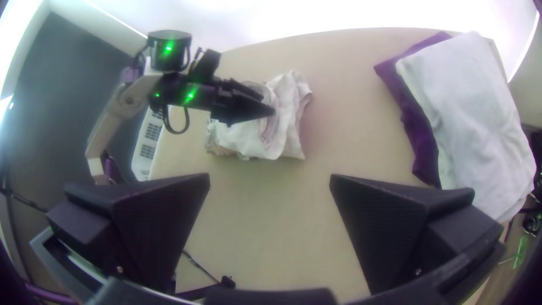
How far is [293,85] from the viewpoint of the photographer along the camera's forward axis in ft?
1.294

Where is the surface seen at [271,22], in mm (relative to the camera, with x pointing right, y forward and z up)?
(-1, 666, 413)

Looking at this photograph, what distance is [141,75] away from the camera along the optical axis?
24.5cm

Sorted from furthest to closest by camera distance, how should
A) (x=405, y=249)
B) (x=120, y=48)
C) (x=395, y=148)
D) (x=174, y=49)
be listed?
(x=120, y=48)
(x=395, y=148)
(x=174, y=49)
(x=405, y=249)

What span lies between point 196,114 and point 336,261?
0.646 m

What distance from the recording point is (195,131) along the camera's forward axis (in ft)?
2.170

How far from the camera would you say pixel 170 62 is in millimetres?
255

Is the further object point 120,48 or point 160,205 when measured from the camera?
point 120,48

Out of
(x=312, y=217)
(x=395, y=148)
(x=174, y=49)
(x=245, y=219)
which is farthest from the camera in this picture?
(x=245, y=219)

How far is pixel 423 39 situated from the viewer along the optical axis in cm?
31.3

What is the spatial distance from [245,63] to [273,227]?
19.96 inches

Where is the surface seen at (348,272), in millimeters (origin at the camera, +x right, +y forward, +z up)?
(144, 271, -270)

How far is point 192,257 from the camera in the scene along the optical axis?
49.0cm

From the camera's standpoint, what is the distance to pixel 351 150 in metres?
0.353

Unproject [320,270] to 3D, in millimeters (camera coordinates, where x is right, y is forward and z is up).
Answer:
(98, 300, -279)

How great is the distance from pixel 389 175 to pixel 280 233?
0.826 feet

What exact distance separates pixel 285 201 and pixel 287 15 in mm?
603

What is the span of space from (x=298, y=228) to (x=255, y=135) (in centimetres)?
21.0

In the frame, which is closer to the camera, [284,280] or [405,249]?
[405,249]

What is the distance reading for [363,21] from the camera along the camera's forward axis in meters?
0.512

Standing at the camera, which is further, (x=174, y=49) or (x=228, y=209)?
(x=228, y=209)

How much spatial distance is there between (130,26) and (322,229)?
1.379 metres

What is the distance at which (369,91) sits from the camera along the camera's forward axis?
366 mm
